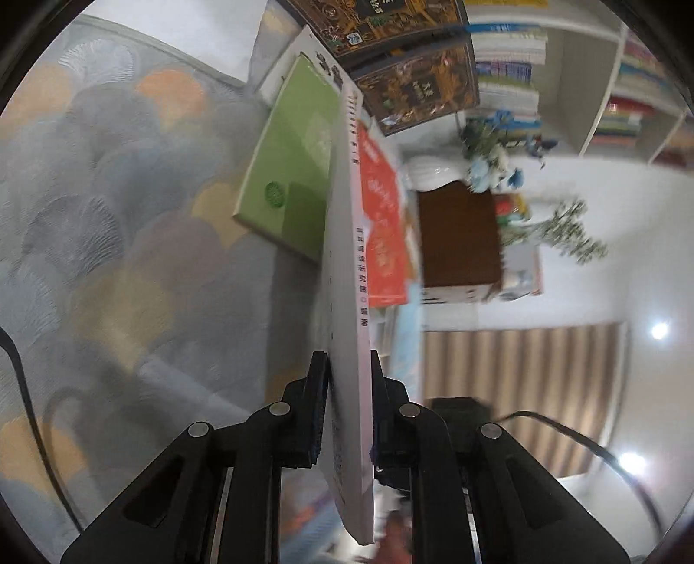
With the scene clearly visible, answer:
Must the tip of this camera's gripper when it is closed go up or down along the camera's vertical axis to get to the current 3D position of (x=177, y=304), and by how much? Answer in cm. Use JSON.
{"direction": "up", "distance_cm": 2.7}

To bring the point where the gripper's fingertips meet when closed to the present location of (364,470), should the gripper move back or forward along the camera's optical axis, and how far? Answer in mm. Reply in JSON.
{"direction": "back", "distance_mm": 60}

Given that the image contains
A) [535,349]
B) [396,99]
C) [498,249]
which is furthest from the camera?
[535,349]

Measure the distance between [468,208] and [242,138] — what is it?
68.0 centimetres

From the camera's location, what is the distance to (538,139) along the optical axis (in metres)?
0.511

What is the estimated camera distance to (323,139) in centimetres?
23.5

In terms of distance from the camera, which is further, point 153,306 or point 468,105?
point 468,105

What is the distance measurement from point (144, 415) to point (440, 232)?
760 mm

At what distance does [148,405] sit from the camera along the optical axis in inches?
3.89

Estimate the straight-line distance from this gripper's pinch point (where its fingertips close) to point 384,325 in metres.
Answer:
0.256

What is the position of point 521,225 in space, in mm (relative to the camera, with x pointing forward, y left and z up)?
(910, -737, 262)

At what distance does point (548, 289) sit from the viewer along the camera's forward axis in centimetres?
150.7

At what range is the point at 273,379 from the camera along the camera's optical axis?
189 millimetres

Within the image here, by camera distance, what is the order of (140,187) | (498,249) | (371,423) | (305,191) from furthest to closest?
(498,249), (305,191), (140,187), (371,423)

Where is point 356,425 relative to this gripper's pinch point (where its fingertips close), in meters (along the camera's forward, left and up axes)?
(-0.051, -0.004, -0.010)

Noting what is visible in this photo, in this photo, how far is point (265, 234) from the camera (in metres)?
0.184

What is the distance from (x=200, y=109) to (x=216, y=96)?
2.1 cm

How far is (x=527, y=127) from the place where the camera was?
49.5 centimetres

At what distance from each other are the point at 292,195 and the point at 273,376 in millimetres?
140

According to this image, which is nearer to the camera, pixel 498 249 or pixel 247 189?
pixel 247 189

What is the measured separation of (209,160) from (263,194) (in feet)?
0.156

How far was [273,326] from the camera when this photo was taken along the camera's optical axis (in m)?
0.194

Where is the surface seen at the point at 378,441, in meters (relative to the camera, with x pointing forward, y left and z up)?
(0.071, -0.010, -0.046)

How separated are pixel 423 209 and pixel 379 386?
2.416 ft

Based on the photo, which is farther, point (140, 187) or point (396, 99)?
point (396, 99)

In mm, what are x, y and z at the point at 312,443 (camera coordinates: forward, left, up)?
(70, 9, -46)

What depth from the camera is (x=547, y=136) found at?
525 mm
